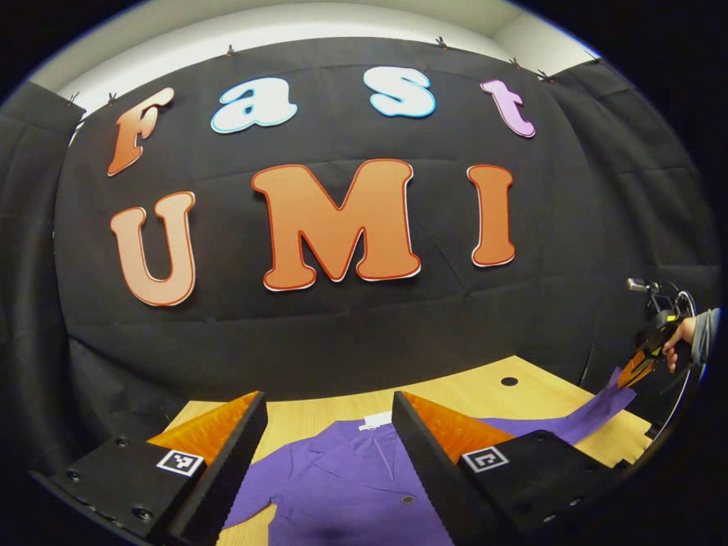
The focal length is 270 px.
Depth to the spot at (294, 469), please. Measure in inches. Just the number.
16.1
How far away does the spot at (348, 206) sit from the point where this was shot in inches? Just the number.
24.5
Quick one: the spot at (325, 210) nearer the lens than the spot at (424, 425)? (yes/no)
no
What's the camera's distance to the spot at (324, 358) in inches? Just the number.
27.4
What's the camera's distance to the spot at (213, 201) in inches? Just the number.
22.9
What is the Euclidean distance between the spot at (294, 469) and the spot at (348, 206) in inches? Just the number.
28.0
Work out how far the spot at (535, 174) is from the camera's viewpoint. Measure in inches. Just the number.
27.7
